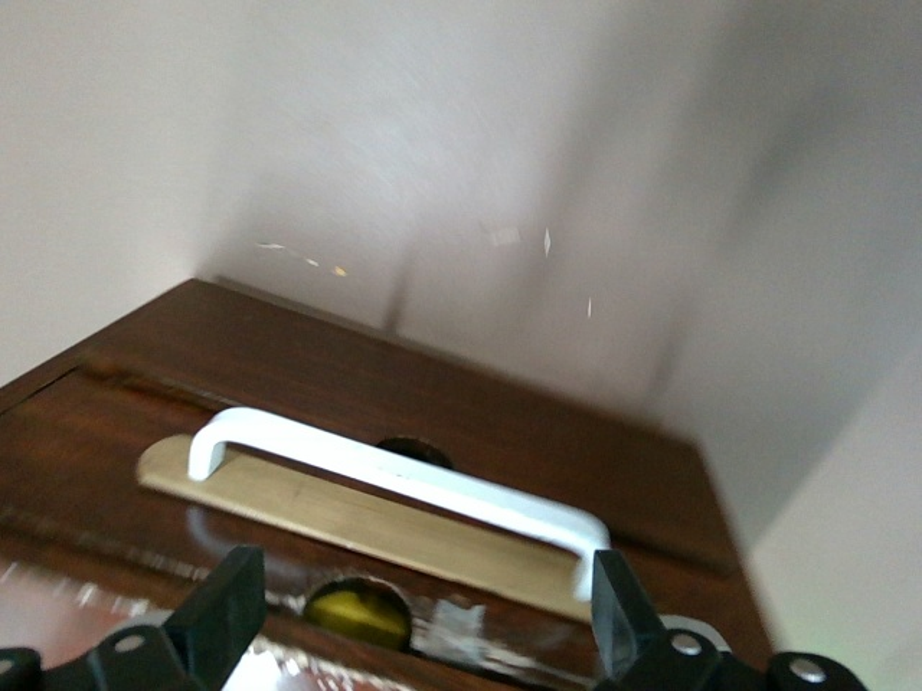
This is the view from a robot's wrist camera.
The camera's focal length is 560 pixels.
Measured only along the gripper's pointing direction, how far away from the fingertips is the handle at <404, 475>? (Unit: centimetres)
4 centimetres

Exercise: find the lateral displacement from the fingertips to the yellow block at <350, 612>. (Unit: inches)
1 inch left

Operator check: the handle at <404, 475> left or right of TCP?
left

